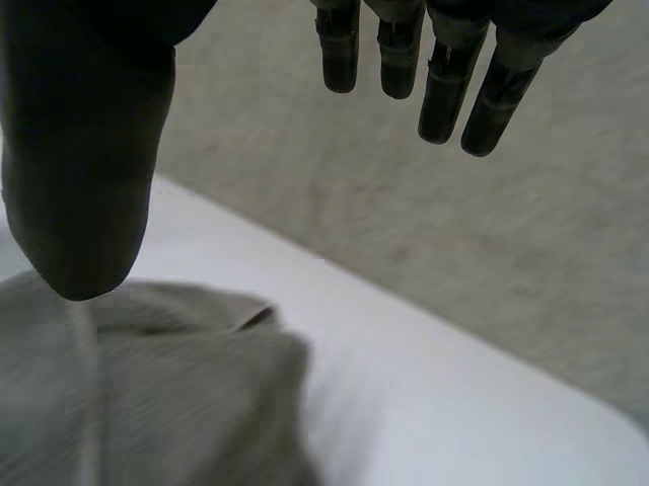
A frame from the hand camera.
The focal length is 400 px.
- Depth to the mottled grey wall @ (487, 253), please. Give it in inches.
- about 25.6 in
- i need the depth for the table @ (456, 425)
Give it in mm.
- about 482 mm
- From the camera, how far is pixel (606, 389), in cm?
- about 63.0 cm
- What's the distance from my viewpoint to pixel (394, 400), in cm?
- about 48.3 cm
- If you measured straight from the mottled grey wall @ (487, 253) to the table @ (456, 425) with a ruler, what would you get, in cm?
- about 28.5 cm
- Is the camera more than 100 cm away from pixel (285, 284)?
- no
